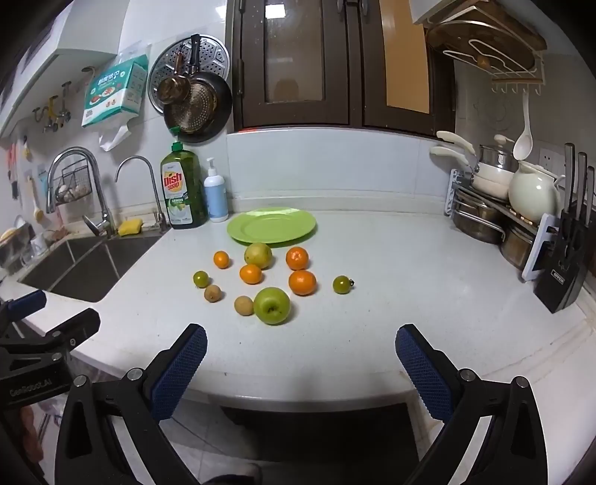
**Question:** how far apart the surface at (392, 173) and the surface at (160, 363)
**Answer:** It comes to 73.3 cm.

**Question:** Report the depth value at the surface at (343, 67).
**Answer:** Somewhere near 53.0 cm.

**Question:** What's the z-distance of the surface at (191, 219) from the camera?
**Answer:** It's about 59.7 cm away.

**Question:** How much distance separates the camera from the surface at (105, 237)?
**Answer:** The surface at (105, 237) sits about 63.3 cm away.

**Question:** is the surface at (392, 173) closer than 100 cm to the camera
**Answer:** yes

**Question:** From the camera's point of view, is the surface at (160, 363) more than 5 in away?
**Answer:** no

